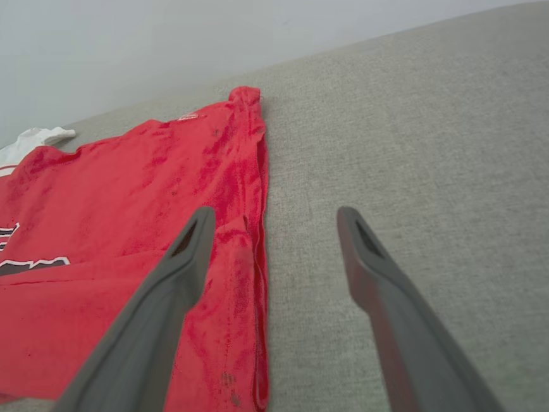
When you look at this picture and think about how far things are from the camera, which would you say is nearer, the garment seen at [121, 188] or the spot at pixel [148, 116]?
garment seen at [121, 188]

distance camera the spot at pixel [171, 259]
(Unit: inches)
3.2

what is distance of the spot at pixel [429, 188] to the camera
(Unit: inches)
7.0

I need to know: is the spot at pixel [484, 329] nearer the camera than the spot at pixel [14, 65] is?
Yes.

